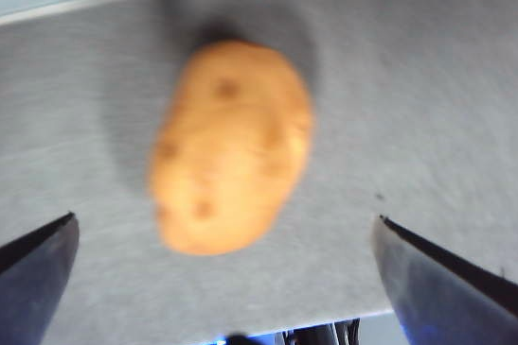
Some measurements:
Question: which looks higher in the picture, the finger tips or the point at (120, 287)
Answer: the finger tips

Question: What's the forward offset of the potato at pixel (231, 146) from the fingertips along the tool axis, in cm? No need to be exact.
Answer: 5 cm

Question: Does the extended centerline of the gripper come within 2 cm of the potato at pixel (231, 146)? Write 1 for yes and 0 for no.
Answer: 1

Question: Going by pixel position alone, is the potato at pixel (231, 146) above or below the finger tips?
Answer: above

